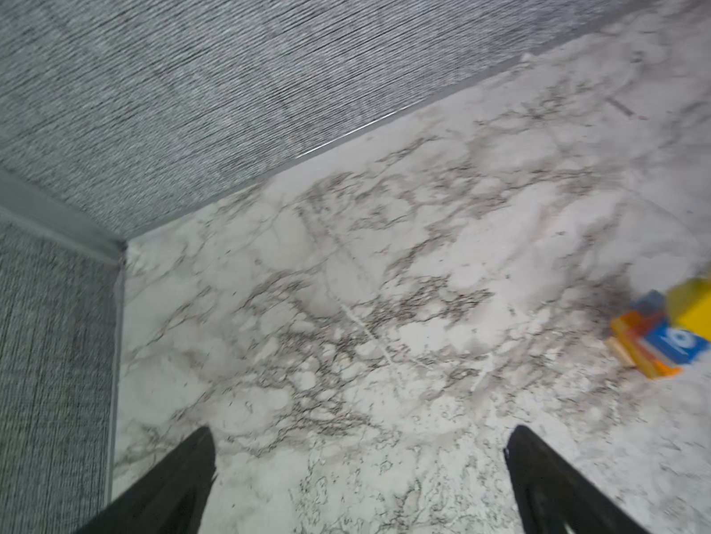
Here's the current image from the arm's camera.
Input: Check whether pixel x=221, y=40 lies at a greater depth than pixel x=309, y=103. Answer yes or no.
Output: No.
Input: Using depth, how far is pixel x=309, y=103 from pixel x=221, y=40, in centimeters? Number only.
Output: 14.3
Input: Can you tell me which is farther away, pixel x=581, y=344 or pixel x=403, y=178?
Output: pixel x=403, y=178
